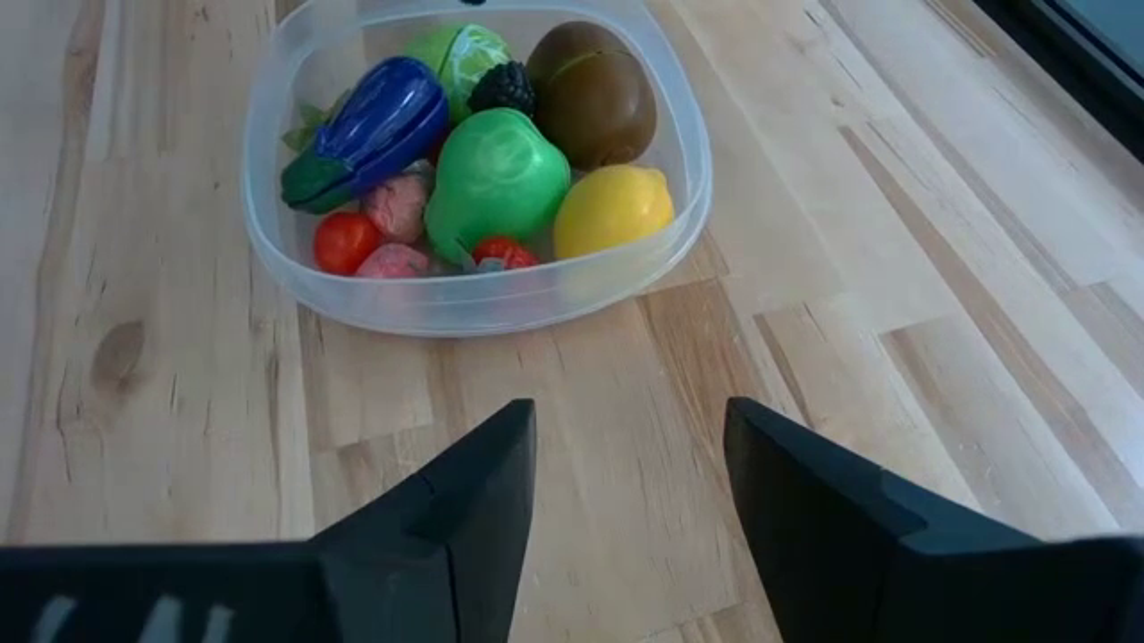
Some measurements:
<question>Would a left-to-right scan of this photo reach the yellow lemon near (617, 208) before the tupperware near (340, 34)?</question>
<answer>no</answer>
<question>Sweeping your eyes across this photo in one direction, from which side, right or left, should you start so that the tupperware near (340, 34) is seen before the produce near (585, 72)?</question>
<answer>left</answer>
<question>If the gripper ignored the item closer to the image's top edge, which of the yellow lemon near (617, 208) or the tupperware near (340, 34) would it pick?</question>
<answer>the yellow lemon</answer>
<question>After a quarter turn clockwise of the image, which of the yellow lemon near (617, 208) or the tupperware near (340, 34) lies closer to the right edge?</question>
<answer>the tupperware</answer>
